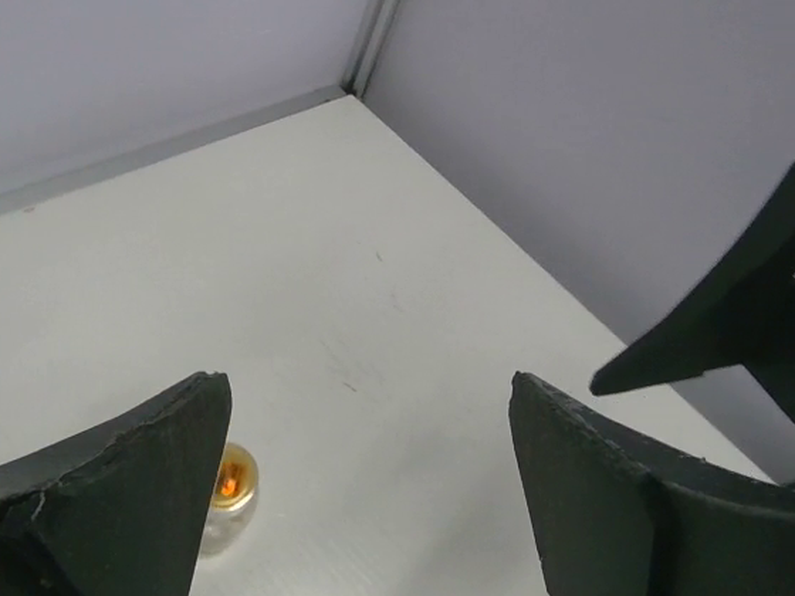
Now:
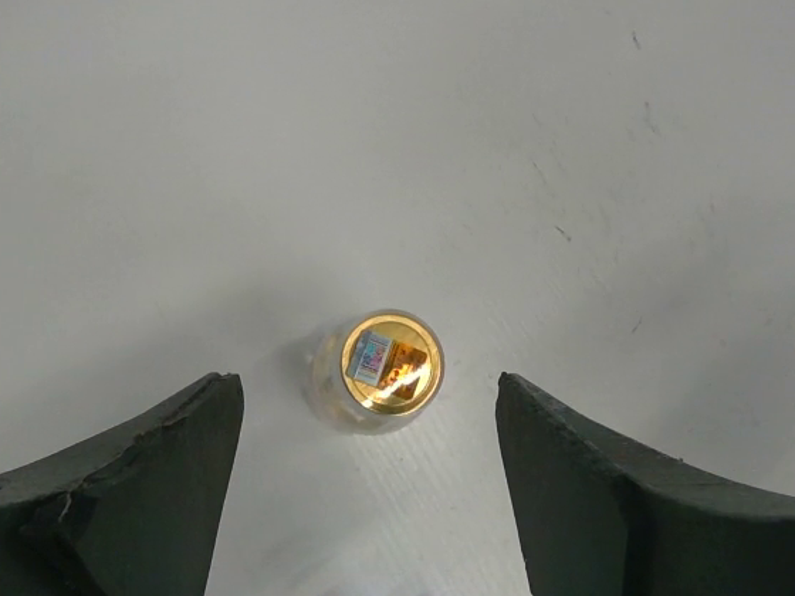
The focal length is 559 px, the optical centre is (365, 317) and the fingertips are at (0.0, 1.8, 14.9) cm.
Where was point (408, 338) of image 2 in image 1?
[232, 458]
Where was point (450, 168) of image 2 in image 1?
[263, 350]
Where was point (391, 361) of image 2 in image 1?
[222, 474]
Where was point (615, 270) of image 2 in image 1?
[389, 408]
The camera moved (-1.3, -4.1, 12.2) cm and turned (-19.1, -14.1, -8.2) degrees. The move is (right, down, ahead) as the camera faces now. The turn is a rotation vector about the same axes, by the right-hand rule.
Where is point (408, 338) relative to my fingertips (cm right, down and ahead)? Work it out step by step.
Same point in image 1: (232, 458)
Lens distortion: small
Corrected for the turn = (232, 458) rotated by (19.1, 14.1, 8.2) degrees = (370, 257)
Shift in y = 257 - 338 = -81 px
Pixels from centre = 257 - 317 = -60 px
Depth = (focal length * move down - pixels from centre * move ahead) / shift = (559 * (-4.1) - (-60) * 12.2) / (-81) = (-2291.9 - (-732)) / (-81) = -1559.9 / (-81) = 19.3 cm
Right of the camera = (x - centre x) * depth / focal length = (408 - 365) * 19.3 / 559 = 1.5 cm
Down from the camera = (y - centre y) * depth / focal length = (338 - 317) * 19.3 / 559 = 0.7 cm
Offset = (right, down, depth) - fingertips = (1.5, 0.7, 19.3) - (0.0, 1.8, 14.9) = (1.5, -1.1, 4.4) cm
Would the fingertips close on that exact spot? no
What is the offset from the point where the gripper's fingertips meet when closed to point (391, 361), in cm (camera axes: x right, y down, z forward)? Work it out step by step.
Same point in image 1: (222, 474)
Lens distortion: small
Corrected for the turn = (222, 474) rotated by (19.1, 14.1, 8.2) degrees = (359, 271)
Shift in y = 271 - 361 = -90 px
Pixels from centre = 271 - 317 = -46 px
Depth = (focal length * move down - pixels from centre * move ahead) / shift = (559 * (-4.1) - (-46) * 12.2) / (-90) = (-2291.9 - (-561.2)) / (-90) = -1730.7 / (-90) = 19.2 cm
Right of the camera = (x - centre x) * depth / focal length = (391 - 365) * 19.2 / 559 = 0.9 cm
Down from the camera = (y - centre y) * depth / focal length = (361 - 317) * 19.2 / 559 = 1.5 cm
Offset = (right, down, depth) - fingertips = (0.9, 1.5, 19.2) - (0.0, 1.8, 14.9) = (0.9, -0.3, 4.3) cm
Would the fingertips close on that exact spot? no
